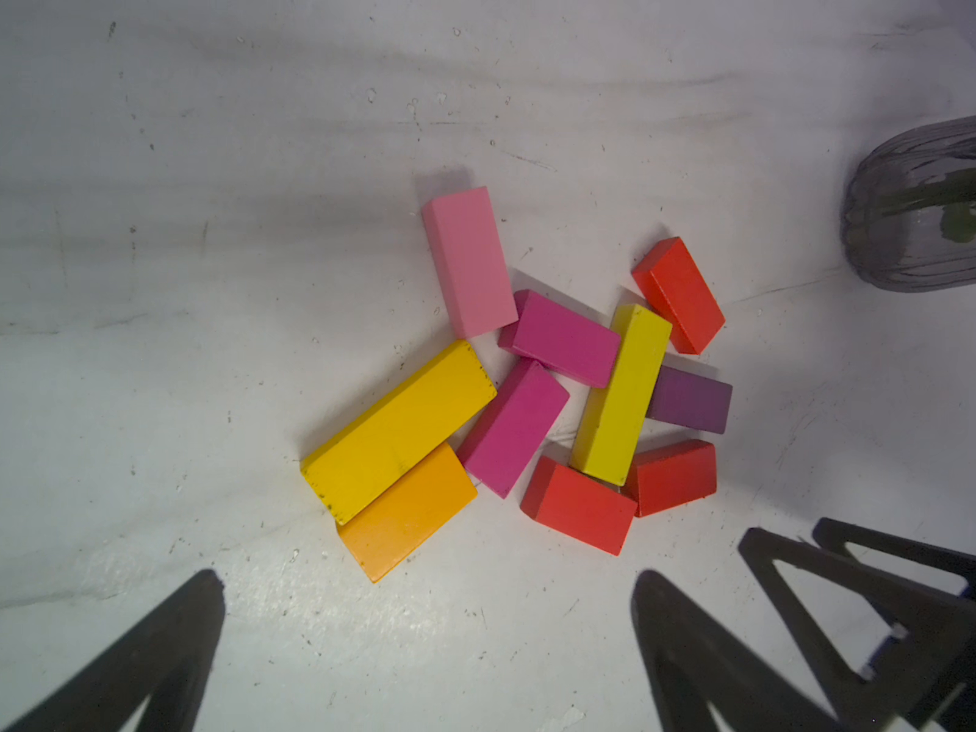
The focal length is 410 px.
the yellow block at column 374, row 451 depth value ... 175 mm.
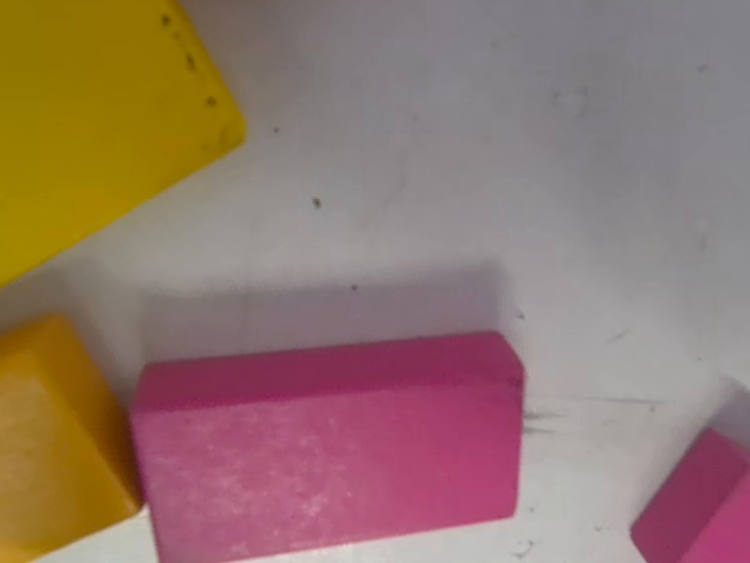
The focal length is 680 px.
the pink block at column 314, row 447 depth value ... 104 mm.
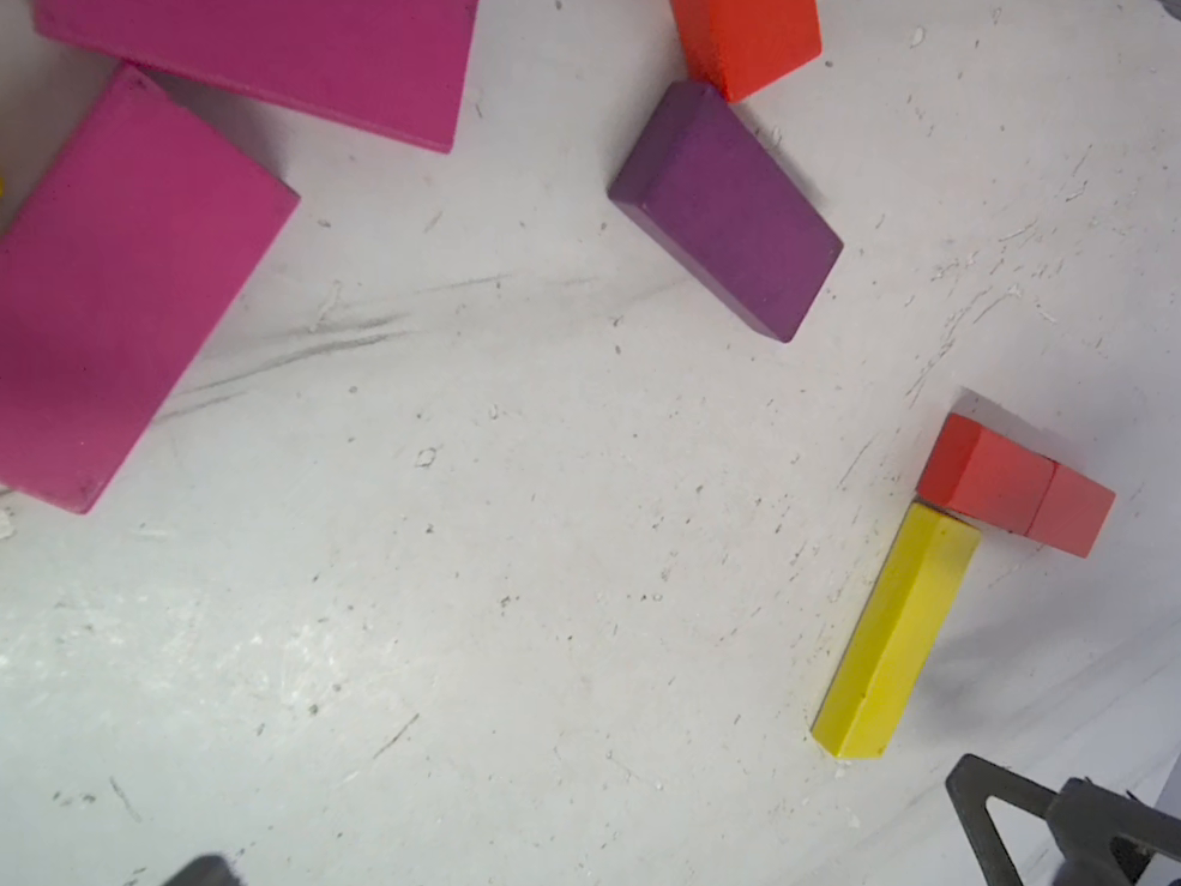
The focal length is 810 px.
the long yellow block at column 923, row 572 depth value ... 279 mm.
